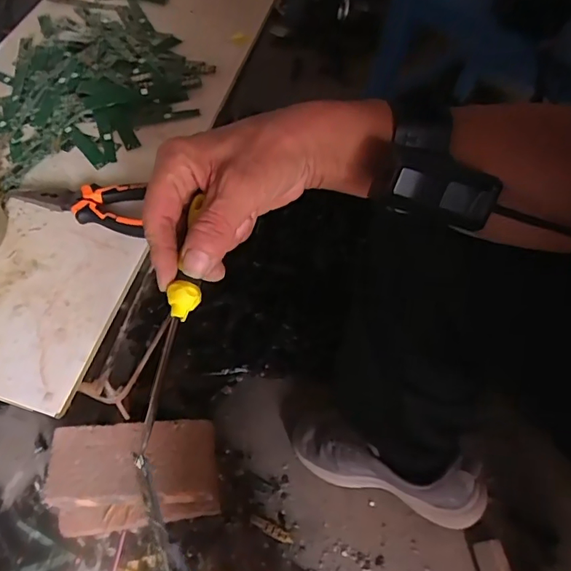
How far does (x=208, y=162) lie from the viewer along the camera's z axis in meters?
0.284

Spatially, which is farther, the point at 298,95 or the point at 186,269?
the point at 298,95

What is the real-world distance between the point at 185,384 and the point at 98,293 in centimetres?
42.2

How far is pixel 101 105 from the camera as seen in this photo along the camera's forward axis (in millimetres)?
481

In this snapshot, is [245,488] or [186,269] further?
[245,488]

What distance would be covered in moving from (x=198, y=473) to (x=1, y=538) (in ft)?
0.931

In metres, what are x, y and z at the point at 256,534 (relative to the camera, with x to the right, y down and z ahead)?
(-0.043, 0.341, 0.690)

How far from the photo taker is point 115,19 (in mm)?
561

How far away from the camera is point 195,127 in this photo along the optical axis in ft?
1.635

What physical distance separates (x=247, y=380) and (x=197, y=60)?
482 millimetres

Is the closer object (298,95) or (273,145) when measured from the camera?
(273,145)

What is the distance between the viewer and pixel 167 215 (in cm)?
28.2

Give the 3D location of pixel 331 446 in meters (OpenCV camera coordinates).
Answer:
(0.060, 0.222, 0.703)

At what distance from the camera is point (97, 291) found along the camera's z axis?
387 millimetres

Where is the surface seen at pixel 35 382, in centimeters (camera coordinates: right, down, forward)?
(-18.0, 7.0, 34.0)

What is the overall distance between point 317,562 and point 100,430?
340 mm

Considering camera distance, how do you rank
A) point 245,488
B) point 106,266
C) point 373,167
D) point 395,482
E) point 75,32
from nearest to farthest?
point 373,167
point 106,266
point 75,32
point 395,482
point 245,488

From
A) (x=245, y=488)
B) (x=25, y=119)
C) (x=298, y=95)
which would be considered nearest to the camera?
(x=25, y=119)

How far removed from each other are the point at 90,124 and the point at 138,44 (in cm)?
12.4

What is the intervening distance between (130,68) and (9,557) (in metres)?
0.639

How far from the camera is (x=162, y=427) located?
2.198 feet

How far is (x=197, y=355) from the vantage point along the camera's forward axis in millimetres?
803

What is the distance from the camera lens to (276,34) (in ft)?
3.668
